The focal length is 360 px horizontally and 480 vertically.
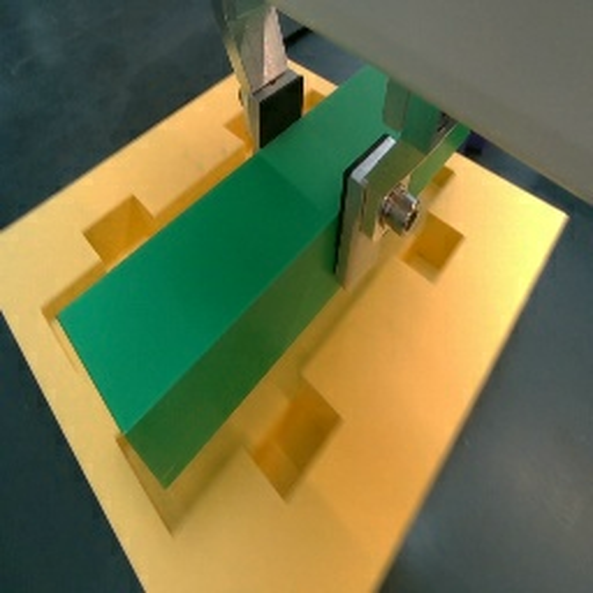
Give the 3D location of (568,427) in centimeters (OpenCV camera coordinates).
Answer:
(14.9, 5.1, 19.2)

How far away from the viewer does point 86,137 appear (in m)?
0.302

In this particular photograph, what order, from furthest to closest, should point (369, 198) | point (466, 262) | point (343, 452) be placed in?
point (466, 262), point (343, 452), point (369, 198)

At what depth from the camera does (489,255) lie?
0.181 meters

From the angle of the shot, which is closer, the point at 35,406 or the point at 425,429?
the point at 425,429

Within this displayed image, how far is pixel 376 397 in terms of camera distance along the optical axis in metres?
0.148

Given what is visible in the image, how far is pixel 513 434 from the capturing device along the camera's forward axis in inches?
7.53

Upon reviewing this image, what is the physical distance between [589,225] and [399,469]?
0.770 ft

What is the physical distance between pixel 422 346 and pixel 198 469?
0.102m

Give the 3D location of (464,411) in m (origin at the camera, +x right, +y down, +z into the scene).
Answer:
(0.069, 0.033, 0.143)

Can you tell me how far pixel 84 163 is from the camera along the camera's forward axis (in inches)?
11.85

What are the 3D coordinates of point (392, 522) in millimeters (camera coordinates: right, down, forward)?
(36, 58, 125)

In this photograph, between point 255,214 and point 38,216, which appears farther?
point 38,216

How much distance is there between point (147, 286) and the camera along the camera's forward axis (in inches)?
4.16

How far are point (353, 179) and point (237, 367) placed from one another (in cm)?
5.6

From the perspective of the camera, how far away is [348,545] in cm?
12.2

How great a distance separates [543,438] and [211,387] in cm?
18.0

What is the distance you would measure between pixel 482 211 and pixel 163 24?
1.002ft

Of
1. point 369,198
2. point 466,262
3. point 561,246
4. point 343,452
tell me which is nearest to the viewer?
point 369,198

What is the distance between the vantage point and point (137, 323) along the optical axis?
0.100m

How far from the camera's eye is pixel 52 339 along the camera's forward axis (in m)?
0.168

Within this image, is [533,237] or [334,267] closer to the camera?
[334,267]

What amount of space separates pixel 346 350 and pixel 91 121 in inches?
10.76
